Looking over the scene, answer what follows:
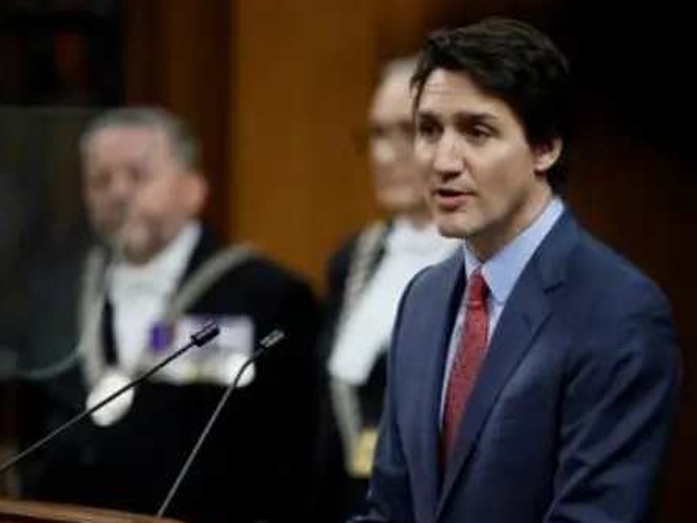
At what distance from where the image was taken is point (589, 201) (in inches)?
461

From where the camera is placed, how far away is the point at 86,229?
34.9ft

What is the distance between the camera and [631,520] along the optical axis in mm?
6249

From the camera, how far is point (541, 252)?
6570mm

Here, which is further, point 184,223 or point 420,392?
point 184,223

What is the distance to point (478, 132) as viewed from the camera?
6516 millimetres

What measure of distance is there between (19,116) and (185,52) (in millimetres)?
2935

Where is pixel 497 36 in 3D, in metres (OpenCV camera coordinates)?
(0.20, -0.30, 6.53)

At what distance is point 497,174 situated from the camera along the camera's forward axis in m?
6.48

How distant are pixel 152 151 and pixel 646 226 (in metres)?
1.68

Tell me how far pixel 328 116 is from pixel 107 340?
6.45ft

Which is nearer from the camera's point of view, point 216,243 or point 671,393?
point 671,393

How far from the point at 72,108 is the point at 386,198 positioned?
2.65 metres

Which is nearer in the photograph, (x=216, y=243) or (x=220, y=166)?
(x=216, y=243)

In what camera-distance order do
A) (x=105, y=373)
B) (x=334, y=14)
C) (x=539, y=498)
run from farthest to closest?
(x=334, y=14), (x=105, y=373), (x=539, y=498)

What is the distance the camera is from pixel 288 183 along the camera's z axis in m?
12.3

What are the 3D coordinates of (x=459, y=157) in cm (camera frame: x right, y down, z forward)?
(15, -14, 648)

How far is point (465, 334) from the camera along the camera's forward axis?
6.66m

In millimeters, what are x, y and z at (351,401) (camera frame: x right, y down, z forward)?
(6, 271, 9476)

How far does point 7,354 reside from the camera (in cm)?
598

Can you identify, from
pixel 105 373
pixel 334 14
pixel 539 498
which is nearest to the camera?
pixel 539 498

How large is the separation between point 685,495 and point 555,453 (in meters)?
5.46

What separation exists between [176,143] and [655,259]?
1.60m
